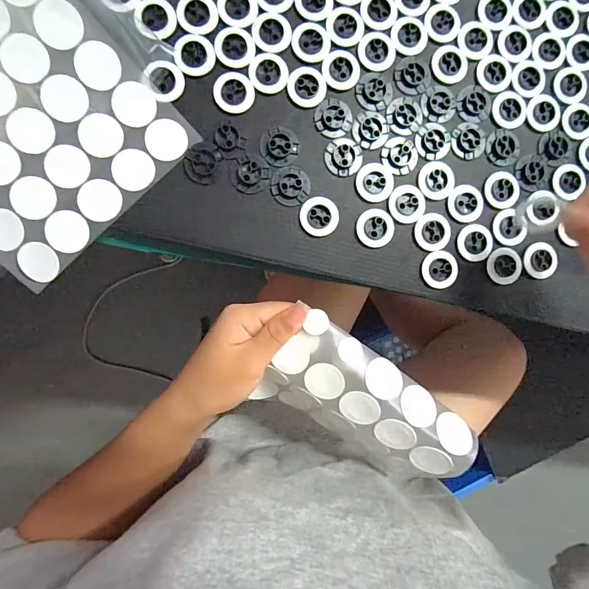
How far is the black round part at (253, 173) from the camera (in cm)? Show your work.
Edges: (250, 156), (250, 195)
Real span ~ 2.7 cm
Span in the image = 195 - 156 = 39 px
Focal length ~ 370 px
Depth = focal length * real span / span in the image = 370 * 2.7 / 39 = 25.6 cm
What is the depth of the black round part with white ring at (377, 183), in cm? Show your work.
Edges: (374, 162), (374, 203)
Real span ~ 3.0 cm
Span in the image = 203 - 162 = 41 px
Depth = focal length * real span / span in the image = 370 * 3.0 / 41 = 27.1 cm
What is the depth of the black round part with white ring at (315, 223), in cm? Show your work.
Edges: (318, 196), (318, 237)
Real span ~ 3.0 cm
Span in the image = 237 - 196 = 41 px
Depth = focal length * real span / span in the image = 370 * 3.0 / 41 = 27.1 cm
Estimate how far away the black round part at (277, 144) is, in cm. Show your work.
Edges: (279, 127), (279, 167)
Real span ~ 2.9 cm
Span in the image = 167 - 127 = 40 px
Depth = focal length * real span / span in the image = 370 * 2.9 / 40 = 26.8 cm
